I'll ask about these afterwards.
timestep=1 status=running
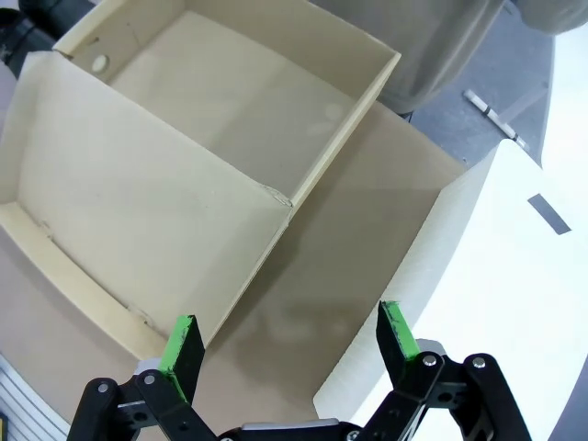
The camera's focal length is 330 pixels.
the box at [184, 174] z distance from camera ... 262 mm
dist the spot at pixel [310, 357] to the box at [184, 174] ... 239 mm
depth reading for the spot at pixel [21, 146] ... 296 mm
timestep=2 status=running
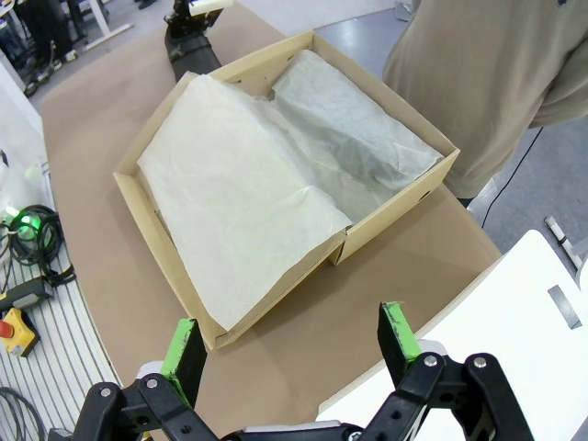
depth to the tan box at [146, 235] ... 449 mm
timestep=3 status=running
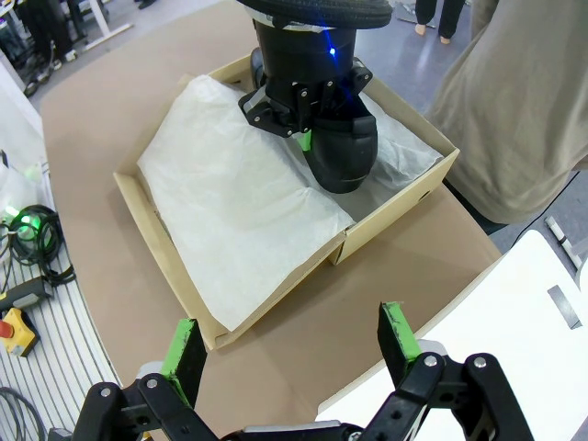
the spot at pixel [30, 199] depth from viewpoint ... 626 mm
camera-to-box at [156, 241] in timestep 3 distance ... 473 mm
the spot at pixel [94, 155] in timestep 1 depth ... 276 mm
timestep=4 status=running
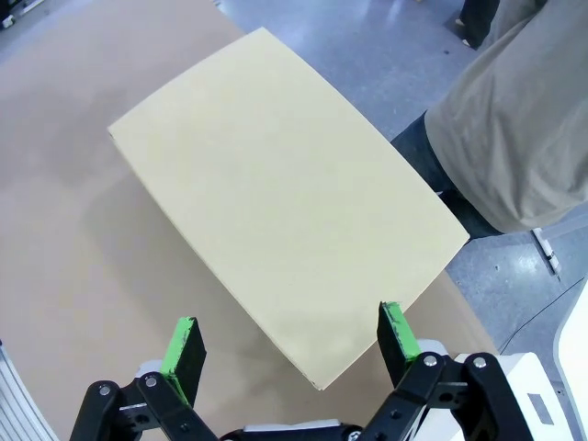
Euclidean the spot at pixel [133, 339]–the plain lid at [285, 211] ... 256 mm
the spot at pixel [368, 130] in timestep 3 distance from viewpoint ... 305 mm
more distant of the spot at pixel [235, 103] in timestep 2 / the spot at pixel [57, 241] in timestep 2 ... the spot at pixel [57, 241] in timestep 2
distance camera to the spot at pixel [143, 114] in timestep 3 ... 596 mm
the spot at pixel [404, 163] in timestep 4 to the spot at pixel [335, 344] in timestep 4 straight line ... 188 mm
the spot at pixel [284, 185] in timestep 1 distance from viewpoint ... 387 mm
